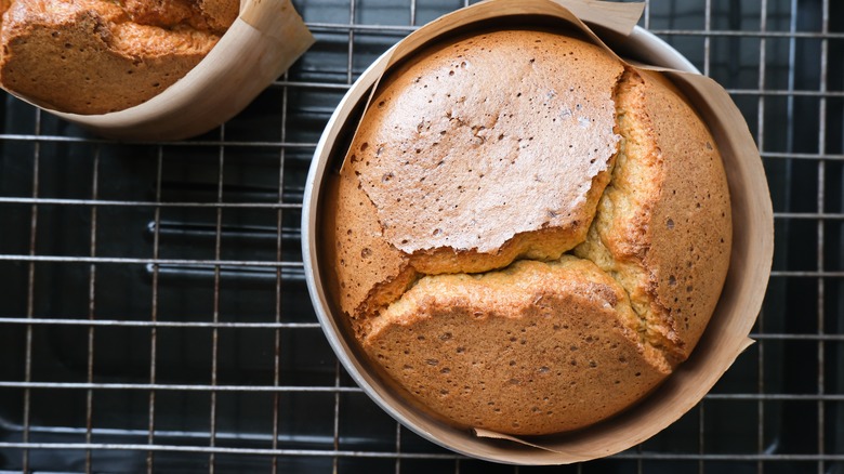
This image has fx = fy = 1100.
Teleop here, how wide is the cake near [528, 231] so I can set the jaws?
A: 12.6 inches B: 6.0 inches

B

